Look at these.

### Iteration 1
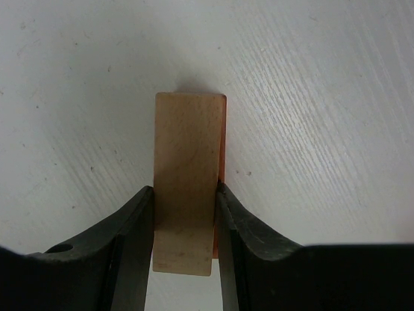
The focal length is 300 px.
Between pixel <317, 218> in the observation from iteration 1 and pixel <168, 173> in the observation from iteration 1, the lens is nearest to pixel <168, 173> in the observation from iteration 1.

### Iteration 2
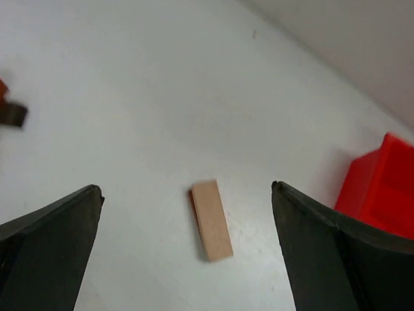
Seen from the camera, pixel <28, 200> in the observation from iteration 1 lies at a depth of 17.2 centimeters.
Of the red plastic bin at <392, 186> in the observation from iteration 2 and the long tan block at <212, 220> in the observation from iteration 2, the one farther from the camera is the red plastic bin.
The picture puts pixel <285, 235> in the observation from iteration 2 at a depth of 12.9 centimeters.
